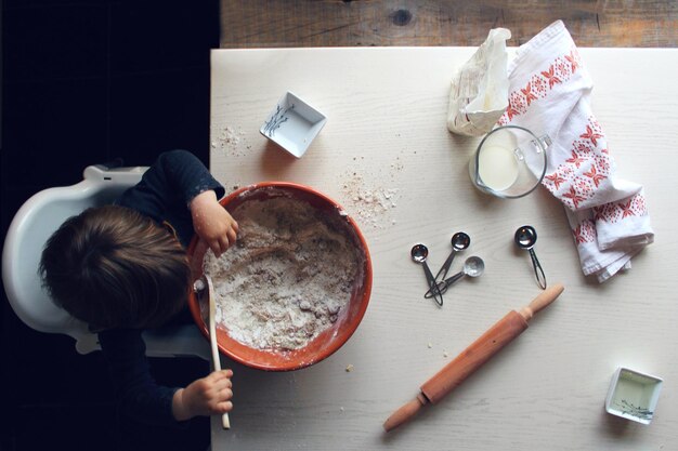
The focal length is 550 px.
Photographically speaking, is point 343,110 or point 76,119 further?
point 76,119

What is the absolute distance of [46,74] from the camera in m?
1.58

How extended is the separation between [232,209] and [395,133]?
33 centimetres

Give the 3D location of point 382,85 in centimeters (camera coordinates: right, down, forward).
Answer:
(8, -26, 101)

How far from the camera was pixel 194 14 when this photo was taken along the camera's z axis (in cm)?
155

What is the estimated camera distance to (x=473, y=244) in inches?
40.1

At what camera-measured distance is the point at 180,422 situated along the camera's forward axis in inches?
40.1

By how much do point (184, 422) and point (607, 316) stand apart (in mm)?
825

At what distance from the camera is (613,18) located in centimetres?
115

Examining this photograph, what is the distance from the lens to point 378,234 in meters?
1.02

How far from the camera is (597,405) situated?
1021 millimetres

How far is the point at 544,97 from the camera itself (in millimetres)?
1003

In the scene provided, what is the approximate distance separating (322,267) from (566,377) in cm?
49

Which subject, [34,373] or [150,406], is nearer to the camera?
[150,406]

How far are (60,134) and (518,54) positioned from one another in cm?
126

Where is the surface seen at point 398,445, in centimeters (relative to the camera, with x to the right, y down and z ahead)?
(11, 40, 101)

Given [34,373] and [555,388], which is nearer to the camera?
[555,388]

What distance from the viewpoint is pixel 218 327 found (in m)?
0.97

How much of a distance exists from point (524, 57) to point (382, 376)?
0.64 m

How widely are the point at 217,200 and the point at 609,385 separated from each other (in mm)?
792

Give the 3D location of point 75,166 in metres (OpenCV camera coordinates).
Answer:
(-0.75, -0.17, 1.57)
